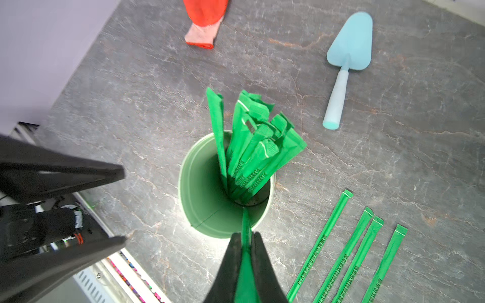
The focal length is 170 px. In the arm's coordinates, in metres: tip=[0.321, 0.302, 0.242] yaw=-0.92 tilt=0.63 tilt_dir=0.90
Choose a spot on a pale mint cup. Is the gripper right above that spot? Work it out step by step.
Pale mint cup: at (199, 183)
Spot straight below the gripper: (244, 244)
Offset right in the image: about -0.076 m
Offset up in the image: about 0.025 m
Image right, in the arm's axes = (cos(yaw), sin(yaw)) = (cos(-0.92), sin(-0.92)) = (0.606, -0.796)
Image up, in the arm's axes = (-sin(yaw), cos(yaw)) = (0.796, 0.606)
Move = offset right * image right + offset up * image up = -0.076 * (0.606, -0.796) + 0.025 * (0.796, 0.606) = (-0.026, 0.076) m
New position = tip + move = (0.321, 0.302) + (-0.026, 0.076) = (0.295, 0.378) m
Distance to move = sqrt((-0.026)^2 + 0.076^2) = 0.080 m
Lined up (within 0.02 m)? 0.080 >= 0.02, so no
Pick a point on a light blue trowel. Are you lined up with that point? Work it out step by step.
Light blue trowel: at (349, 52)
Spot straight below the gripper: (244, 244)
Offset right in the image: about 0.155 m
Offset up in the image: about 0.241 m
Image right, in the arm's axes = (cos(yaw), sin(yaw)) = (cos(-0.92), sin(-0.92)) = (0.606, -0.796)
Image up, in the arm's axes = (-sin(yaw), cos(yaw)) = (0.796, 0.606)
Move = offset right * image right + offset up * image up = 0.155 * (0.606, -0.796) + 0.241 * (0.796, 0.606) = (0.286, 0.023) m
New position = tip + move = (0.321, 0.302) + (0.286, 0.023) = (0.607, 0.325) m
Distance to move = sqrt(0.286^2 + 0.023^2) = 0.287 m
Lined up (within 0.02 m)? 0.287 >= 0.02, so no
